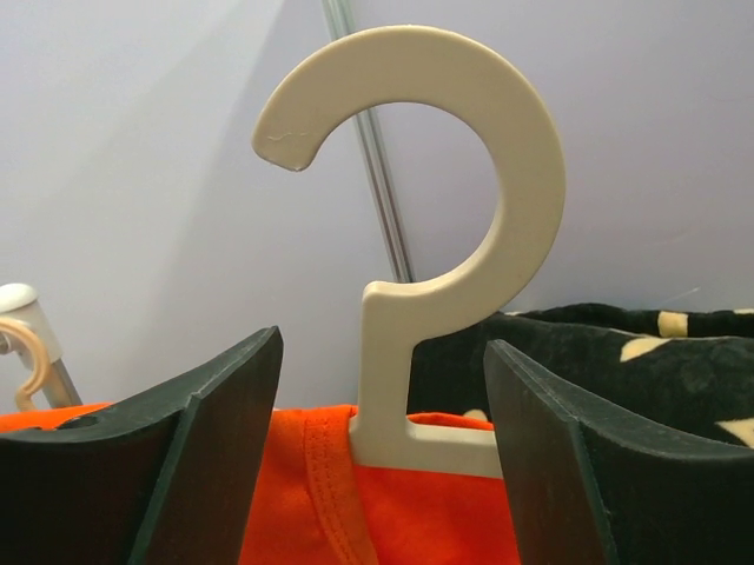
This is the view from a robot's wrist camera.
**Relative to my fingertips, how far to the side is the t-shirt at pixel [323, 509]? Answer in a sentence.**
In the left-right direction, the t-shirt at pixel [323, 509] is displaced from the claw by 1.8 centimeters left.

